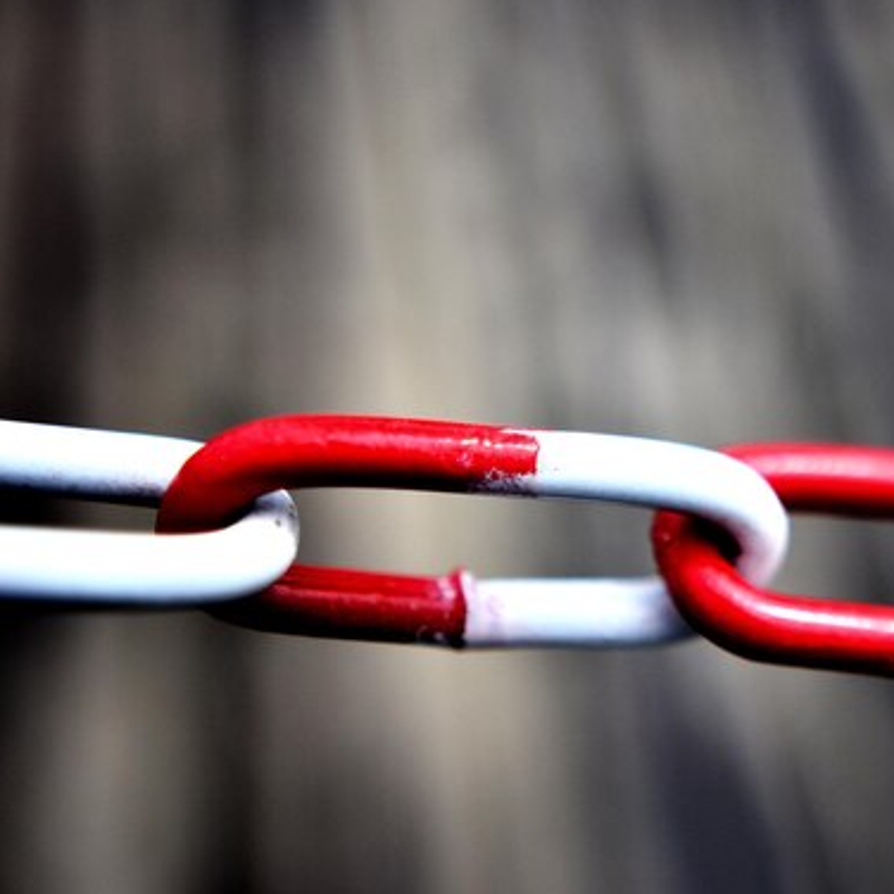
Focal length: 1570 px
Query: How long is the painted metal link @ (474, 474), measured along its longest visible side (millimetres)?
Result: Approximately 50 mm
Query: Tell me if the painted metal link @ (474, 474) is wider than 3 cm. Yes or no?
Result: No
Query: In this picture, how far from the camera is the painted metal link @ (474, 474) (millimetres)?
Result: Approximately 124 mm
